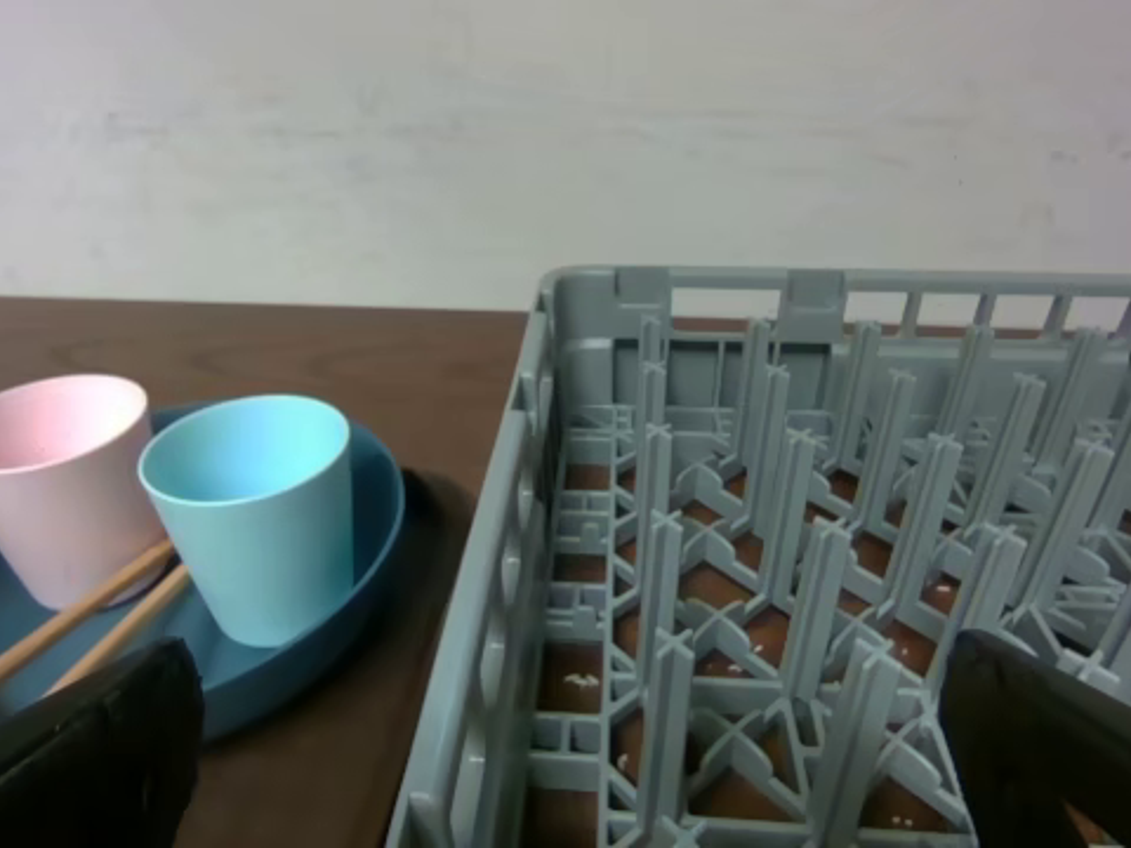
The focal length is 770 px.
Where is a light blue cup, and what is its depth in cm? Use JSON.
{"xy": [243, 469], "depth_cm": 31.6}
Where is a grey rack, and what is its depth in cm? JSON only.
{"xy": [736, 634], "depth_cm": 29.6}
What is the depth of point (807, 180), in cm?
54.8
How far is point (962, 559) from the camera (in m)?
0.31
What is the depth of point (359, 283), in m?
0.62
